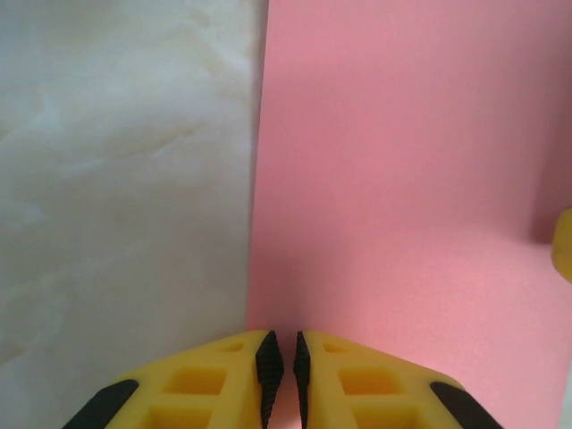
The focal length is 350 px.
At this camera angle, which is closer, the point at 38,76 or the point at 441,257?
the point at 38,76

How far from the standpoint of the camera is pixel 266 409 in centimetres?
7.6

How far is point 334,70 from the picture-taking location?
78mm

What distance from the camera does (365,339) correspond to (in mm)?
86

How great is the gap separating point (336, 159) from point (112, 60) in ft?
0.165

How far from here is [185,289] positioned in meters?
0.075

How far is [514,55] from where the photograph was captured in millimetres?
86

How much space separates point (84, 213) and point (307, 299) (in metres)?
0.051

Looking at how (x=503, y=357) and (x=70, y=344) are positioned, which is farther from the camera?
(x=503, y=357)

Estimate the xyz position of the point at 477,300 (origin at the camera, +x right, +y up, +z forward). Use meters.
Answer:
(0.052, -0.022, 0.091)

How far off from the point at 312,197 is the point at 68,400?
67 mm

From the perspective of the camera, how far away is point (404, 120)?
0.270 ft

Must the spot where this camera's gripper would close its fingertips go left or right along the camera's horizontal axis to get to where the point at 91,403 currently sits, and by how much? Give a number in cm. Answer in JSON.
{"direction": "left", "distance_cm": 3.2}

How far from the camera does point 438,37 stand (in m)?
0.082

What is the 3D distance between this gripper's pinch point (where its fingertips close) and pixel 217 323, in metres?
0.024

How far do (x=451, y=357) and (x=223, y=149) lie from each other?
78mm

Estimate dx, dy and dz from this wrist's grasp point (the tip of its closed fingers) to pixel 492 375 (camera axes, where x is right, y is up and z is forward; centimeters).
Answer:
(5.7, -0.9, 0.1)

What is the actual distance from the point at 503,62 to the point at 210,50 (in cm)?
7.1

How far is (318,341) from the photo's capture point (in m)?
0.079

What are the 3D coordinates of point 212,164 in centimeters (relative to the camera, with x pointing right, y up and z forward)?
(-1.4, 1.1, 7.4)

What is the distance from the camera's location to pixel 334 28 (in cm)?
7.7

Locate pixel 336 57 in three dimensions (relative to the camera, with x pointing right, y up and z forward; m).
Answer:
(0.012, 0.035, 0.078)

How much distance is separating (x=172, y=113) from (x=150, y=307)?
0.133 feet
